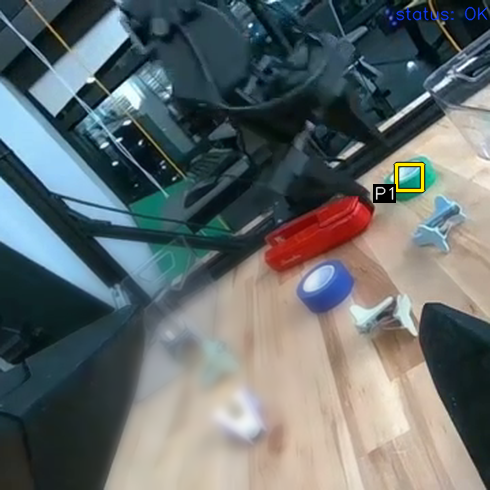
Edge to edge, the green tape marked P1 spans 62 millimeters.
